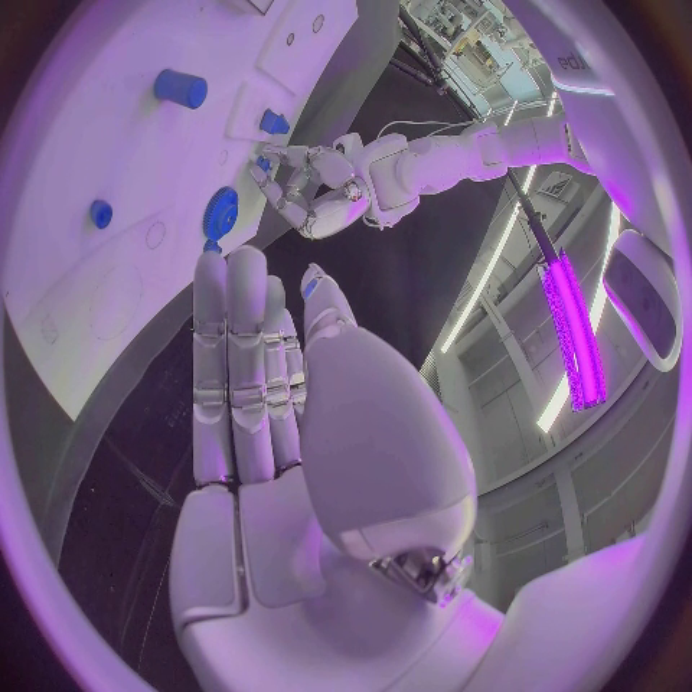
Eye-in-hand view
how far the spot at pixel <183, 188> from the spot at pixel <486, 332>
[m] I'd say 3.318 m.
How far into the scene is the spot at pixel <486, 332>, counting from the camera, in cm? Approximately 243.3 cm.
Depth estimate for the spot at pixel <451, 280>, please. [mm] The depth is 992 mm.
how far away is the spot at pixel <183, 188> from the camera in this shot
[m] Roughly 0.128 m from the viewpoint.
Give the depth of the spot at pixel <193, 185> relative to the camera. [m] Estimated at 0.139 m.
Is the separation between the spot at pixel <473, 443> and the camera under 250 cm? Yes.
